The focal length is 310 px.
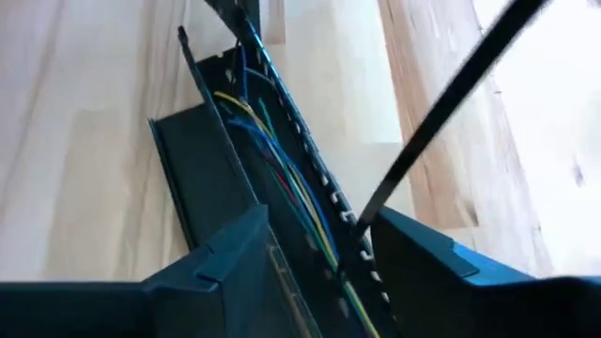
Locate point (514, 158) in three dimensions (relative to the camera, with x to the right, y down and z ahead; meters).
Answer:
(0.172, -0.009, 0.243)

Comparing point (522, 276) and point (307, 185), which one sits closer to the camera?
point (522, 276)

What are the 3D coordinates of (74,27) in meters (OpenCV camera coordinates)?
(-0.209, -0.132, 0.280)

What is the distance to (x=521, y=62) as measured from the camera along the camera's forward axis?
0.27 meters

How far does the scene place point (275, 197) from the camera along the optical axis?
23.3cm

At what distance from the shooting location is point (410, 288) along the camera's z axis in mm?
77

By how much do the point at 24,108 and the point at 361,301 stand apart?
31.3 centimetres

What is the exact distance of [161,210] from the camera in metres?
0.23

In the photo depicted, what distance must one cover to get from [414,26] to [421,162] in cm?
13.4

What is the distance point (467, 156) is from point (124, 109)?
285mm

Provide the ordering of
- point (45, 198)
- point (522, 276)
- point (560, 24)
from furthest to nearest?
point (560, 24) → point (45, 198) → point (522, 276)

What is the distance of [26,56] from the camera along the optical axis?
0.886ft

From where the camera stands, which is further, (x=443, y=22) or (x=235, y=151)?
(x=443, y=22)

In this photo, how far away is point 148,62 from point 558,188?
1.166ft

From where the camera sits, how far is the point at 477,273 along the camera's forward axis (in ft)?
0.20

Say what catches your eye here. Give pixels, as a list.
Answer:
- thin black zip tie (441, 107)

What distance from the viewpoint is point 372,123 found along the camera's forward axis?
252 mm

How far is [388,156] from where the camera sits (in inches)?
9.58
